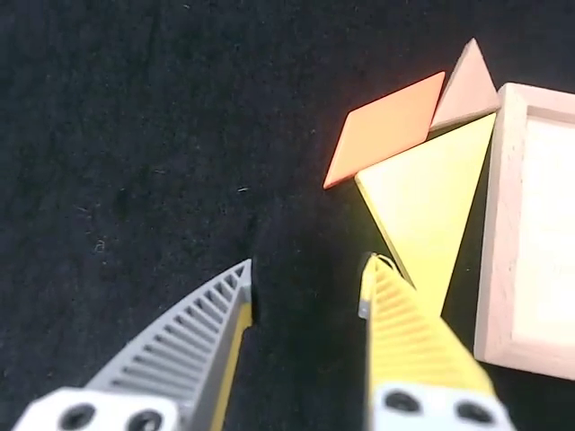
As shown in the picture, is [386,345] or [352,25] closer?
[386,345]

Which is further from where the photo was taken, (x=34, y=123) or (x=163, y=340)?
(x=34, y=123)

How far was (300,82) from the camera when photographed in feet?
0.610

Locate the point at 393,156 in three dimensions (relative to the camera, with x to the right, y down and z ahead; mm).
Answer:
(50, -23, 176)

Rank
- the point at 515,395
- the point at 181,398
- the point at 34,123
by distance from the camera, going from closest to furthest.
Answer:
the point at 181,398 → the point at 515,395 → the point at 34,123

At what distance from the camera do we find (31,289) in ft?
0.543

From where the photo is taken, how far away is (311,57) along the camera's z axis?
0.619ft

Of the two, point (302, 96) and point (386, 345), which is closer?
point (386, 345)

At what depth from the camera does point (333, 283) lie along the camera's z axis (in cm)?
16.8

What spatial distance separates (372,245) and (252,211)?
0.172 feet

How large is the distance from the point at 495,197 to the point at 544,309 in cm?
4.8

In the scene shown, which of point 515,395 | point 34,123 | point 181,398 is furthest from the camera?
point 34,123

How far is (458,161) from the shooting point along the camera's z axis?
0.578 feet

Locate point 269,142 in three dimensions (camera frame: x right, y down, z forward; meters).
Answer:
(-0.003, -0.030, 0.180)

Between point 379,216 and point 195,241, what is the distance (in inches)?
3.05

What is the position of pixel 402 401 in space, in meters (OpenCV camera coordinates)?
(0.023, 0.036, 0.077)

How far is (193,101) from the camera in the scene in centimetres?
18.3

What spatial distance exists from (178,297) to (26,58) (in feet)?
0.425

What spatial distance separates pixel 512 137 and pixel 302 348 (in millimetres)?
126

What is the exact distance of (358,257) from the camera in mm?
170

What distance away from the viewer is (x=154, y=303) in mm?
165

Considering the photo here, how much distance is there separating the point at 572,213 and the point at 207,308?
159 millimetres

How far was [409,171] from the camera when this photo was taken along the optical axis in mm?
174
